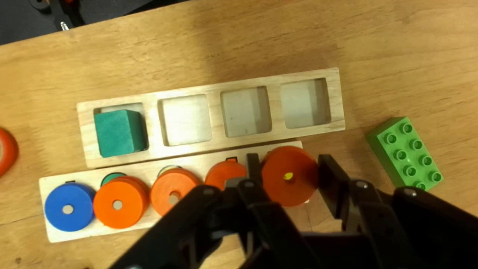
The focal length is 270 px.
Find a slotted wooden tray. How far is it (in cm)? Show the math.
Location: (215, 112)
Edges: (81, 136), (342, 100)
Size in the image = √((342 - 81)² + (136 - 100)²) = 263 px
Physical size ≈ 21.1 cm
Distance from the camera = focal length · physical size / size in the image = 270 · 21.1 / 263 = 21.7 cm
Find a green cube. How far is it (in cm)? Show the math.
Location: (117, 132)
Edges: (97, 136), (145, 128)
Size in the image = √((145 - 97)² + (136 - 128)²) = 49 px
Physical size ≈ 3.5 cm
Distance from the camera = focal length · physical size / size in the image = 270 · 3.5 / 49 = 19.3 cm
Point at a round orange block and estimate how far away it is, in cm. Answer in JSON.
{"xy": [289, 192], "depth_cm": 15.4}
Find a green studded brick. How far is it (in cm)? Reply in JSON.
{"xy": [404, 152], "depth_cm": 22.1}
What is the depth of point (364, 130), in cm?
24.3
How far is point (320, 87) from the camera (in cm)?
23.2
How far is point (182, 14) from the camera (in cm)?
23.2
